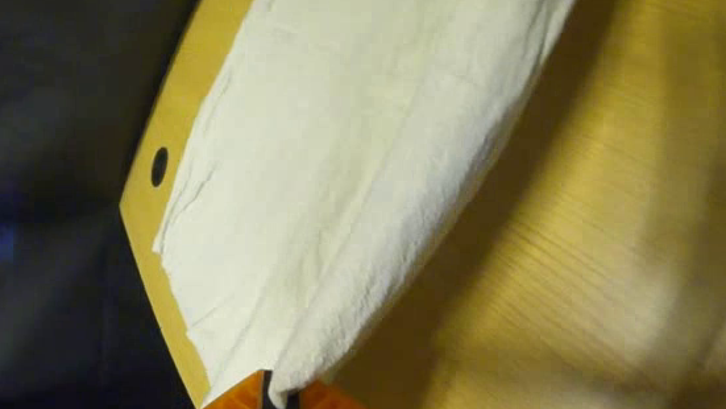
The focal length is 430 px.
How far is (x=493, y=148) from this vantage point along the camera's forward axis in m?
0.14

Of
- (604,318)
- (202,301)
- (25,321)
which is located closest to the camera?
(604,318)

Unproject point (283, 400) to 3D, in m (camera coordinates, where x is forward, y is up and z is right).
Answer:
(0.119, -0.071, -0.022)

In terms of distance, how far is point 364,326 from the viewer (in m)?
0.14

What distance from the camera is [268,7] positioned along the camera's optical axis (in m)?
0.36

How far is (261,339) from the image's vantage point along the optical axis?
0.26 metres

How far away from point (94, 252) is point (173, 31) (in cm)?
44.2

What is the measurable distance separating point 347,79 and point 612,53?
16.6 centimetres

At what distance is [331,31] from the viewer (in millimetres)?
282

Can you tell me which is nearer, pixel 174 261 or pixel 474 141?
pixel 474 141

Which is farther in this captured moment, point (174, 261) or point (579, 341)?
point (174, 261)

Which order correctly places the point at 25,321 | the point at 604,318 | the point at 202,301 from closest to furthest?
the point at 604,318
the point at 202,301
the point at 25,321

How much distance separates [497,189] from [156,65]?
586 millimetres

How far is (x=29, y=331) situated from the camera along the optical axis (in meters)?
0.53

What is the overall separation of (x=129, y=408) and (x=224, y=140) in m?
0.65

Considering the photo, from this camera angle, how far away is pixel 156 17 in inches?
20.40

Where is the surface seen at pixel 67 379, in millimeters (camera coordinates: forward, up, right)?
(589, -387, -538)

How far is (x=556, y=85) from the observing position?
161 millimetres

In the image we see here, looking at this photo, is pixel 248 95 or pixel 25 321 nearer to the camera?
pixel 248 95

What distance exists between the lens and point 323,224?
24.6 centimetres

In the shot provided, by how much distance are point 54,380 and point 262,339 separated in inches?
25.45

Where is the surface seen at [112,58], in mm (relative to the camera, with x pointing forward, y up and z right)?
(503, 246, -357)

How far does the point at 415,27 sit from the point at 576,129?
0.394 ft
